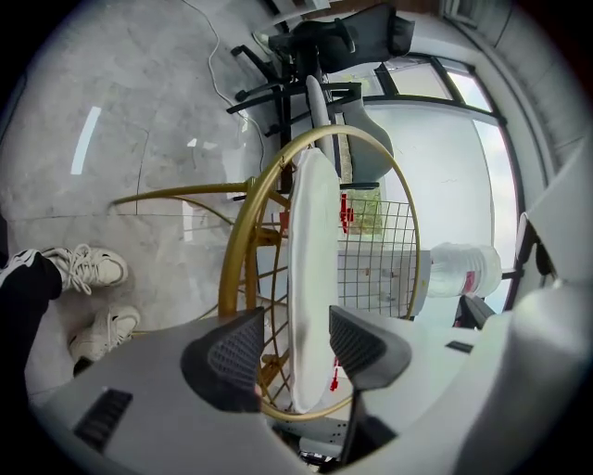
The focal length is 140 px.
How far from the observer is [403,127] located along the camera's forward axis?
1.701m

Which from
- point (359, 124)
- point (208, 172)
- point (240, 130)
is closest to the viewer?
point (359, 124)

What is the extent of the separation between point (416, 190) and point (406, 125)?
1297 mm

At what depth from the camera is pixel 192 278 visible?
633 mm

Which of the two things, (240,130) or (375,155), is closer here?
(375,155)

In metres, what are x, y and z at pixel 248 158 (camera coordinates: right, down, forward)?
(-0.383, -0.635, 0.988)

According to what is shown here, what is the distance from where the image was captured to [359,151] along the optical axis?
0.689 m

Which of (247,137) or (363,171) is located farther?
(247,137)

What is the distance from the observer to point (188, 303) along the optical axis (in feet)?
1.943

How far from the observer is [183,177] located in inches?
23.59

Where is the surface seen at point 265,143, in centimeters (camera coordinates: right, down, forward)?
(-29.6, -89.1, 114.8)

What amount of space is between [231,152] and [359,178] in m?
0.878

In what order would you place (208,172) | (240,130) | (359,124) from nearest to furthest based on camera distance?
(359,124) → (208,172) → (240,130)

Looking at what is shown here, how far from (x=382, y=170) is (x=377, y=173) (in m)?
0.044

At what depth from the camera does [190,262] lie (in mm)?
635

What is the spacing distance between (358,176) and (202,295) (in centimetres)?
110.8

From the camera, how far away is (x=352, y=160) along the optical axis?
2.349 ft

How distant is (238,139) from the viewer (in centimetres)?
90.1

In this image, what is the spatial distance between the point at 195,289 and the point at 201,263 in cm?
15.3

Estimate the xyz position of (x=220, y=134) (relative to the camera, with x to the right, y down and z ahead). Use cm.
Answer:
(-53.6, -72.5, 76.6)

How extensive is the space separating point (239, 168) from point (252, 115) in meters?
0.610

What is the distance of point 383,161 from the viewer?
2.222 ft
